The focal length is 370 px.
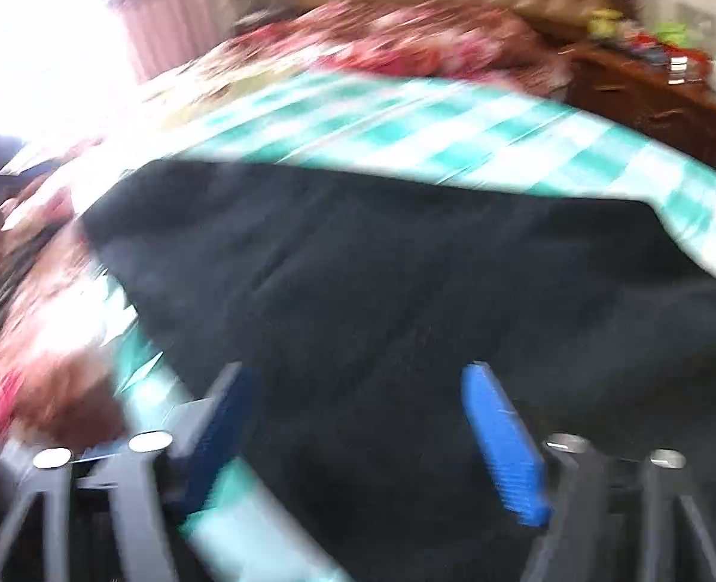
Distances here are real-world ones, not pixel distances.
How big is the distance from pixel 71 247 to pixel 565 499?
2.966 ft

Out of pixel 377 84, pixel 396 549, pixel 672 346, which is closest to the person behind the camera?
pixel 396 549

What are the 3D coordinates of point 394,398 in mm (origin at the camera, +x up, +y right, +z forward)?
(-58, 19, 191)

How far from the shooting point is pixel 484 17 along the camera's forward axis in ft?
3.161

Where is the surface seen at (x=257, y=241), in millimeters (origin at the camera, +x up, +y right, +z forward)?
(42, -86, 308)

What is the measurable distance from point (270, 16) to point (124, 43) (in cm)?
103.9

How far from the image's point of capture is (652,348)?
6.54 inches

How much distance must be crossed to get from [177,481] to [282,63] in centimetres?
124.0

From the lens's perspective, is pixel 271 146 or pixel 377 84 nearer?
pixel 271 146

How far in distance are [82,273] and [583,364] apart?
774 mm

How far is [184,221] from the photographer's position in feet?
1.164

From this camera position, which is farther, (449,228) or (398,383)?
(449,228)

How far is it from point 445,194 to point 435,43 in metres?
0.801

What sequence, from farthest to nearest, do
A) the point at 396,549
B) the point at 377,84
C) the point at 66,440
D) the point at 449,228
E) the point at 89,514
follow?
the point at 377,84 → the point at 66,440 → the point at 449,228 → the point at 396,549 → the point at 89,514

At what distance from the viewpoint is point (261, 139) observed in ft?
1.652

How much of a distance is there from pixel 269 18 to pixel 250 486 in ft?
9.005

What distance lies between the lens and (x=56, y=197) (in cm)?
68.8

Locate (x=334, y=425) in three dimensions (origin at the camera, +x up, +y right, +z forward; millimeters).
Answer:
(-71, -13, 185)

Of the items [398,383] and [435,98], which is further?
[435,98]

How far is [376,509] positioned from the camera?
0.501 feet

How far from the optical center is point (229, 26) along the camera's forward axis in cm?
209.5

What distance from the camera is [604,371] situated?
17.1 cm

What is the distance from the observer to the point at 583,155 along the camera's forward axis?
1.116ft
